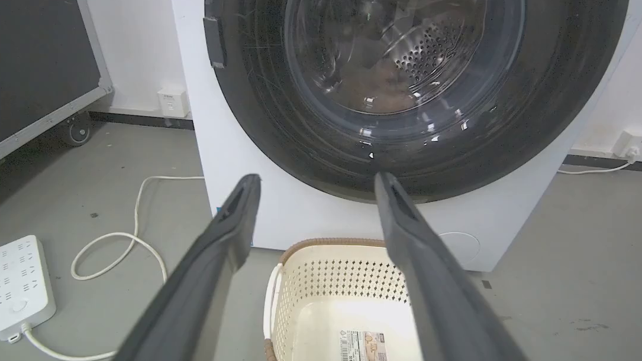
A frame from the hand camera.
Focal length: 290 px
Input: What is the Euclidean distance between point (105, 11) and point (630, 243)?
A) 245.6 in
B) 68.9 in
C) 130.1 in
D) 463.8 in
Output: B)
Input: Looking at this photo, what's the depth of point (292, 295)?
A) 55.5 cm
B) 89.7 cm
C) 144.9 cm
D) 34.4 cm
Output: A)
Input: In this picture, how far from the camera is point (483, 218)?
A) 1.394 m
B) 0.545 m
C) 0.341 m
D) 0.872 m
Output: B)
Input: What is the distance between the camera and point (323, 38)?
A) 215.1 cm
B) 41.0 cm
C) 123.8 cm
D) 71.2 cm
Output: B)
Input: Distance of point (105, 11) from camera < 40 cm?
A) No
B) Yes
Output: A)
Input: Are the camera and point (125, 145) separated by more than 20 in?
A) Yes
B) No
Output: A)
